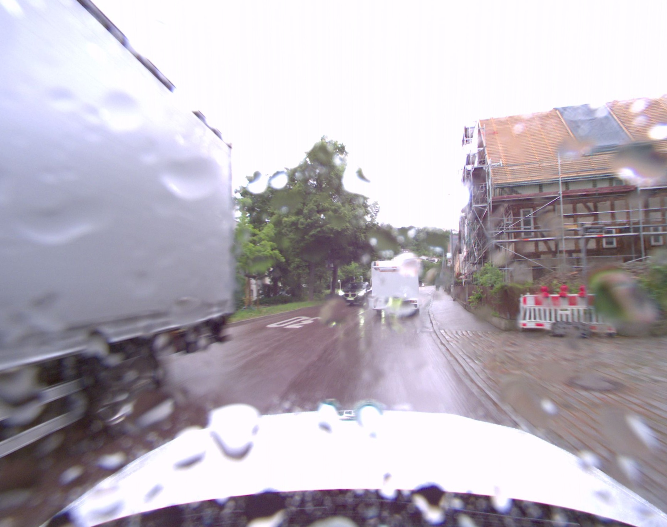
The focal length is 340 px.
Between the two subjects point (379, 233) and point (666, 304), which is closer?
point (666, 304)

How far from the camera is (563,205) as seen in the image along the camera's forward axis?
16886 mm

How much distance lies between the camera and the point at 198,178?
16.8 ft

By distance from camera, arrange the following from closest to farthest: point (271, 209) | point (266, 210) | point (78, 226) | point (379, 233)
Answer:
point (78, 226) → point (271, 209) → point (266, 210) → point (379, 233)

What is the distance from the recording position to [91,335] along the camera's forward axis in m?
2.96

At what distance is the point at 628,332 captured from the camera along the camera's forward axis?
7.95 meters

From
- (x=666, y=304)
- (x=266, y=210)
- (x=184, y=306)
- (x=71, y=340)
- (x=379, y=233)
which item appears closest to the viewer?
(x=71, y=340)

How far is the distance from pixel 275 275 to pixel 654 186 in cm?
3002

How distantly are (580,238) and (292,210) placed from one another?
57.0 ft

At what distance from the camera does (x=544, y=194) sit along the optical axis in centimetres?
1600

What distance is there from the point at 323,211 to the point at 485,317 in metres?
18.3

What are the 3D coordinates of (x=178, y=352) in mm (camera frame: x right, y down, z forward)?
(-2001, 1141, 4483)

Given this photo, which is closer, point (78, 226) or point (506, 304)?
point (78, 226)

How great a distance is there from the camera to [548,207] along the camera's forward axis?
17066mm

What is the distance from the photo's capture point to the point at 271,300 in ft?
104

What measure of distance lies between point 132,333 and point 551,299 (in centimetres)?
966

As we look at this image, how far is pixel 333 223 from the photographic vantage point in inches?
930

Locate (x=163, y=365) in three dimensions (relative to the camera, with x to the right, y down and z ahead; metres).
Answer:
(-2.12, 1.26, 4.32)

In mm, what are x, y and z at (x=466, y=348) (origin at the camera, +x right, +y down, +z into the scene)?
(3066, 1927, 7690)

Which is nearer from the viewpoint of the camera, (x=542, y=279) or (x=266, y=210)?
(x=542, y=279)

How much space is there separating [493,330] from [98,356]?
32.0ft

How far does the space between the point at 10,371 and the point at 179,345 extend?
2.01m

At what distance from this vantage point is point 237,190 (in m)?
6.50
